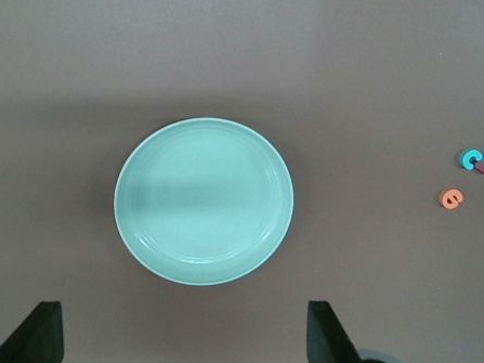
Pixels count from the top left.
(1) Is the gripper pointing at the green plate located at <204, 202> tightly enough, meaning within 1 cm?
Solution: no
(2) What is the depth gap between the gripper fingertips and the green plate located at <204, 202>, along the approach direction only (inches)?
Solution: 12 in
